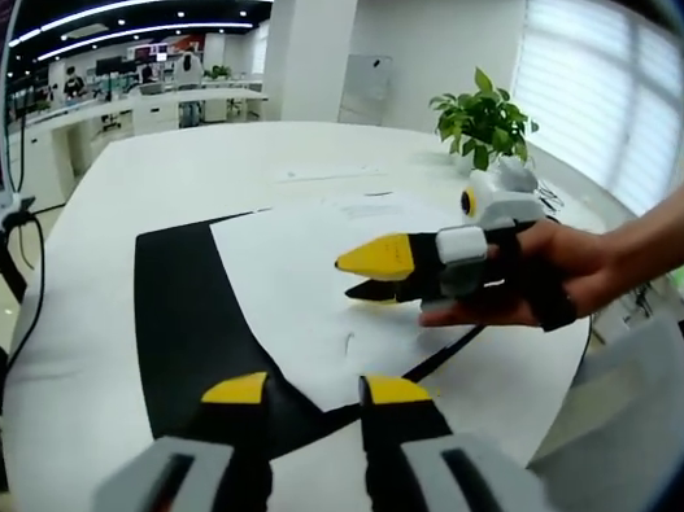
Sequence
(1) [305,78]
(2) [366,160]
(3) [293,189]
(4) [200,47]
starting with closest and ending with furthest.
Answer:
1. (3) [293,189]
2. (2) [366,160]
3. (1) [305,78]
4. (4) [200,47]

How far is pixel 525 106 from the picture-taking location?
176.5 cm

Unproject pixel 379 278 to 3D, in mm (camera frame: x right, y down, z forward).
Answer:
(28, 16, 201)

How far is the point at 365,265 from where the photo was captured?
7.73 inches

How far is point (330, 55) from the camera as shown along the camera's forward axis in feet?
7.749

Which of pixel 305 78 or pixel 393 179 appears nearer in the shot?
pixel 393 179

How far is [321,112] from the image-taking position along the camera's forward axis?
279.8 centimetres

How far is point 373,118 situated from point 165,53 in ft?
12.407

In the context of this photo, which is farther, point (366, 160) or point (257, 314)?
point (366, 160)

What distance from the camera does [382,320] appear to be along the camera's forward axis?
268 millimetres

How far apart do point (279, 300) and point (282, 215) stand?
0.545 feet

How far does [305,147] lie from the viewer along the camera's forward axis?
0.738 metres

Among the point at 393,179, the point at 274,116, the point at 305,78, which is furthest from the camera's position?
the point at 274,116

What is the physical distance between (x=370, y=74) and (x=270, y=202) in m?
3.308

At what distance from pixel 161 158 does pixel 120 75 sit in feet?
17.197

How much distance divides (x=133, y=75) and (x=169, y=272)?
5608 mm

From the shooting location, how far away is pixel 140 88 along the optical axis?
2.369 m

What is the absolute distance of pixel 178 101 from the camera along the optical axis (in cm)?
161.8

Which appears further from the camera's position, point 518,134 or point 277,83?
point 277,83

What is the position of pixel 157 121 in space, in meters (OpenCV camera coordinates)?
(-1.422, -1.070, 1.596)

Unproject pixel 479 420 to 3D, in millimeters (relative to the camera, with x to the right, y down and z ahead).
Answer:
(130, 150, 195)

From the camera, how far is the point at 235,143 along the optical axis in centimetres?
69.1

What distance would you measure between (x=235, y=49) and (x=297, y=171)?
26.887ft
